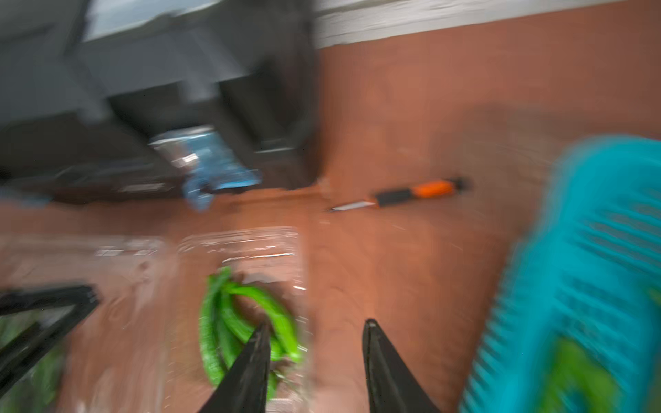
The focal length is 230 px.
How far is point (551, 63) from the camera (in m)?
0.252
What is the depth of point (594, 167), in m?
0.129
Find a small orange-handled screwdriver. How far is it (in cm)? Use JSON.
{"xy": [446, 187], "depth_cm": 22.9}
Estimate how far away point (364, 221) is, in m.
0.245
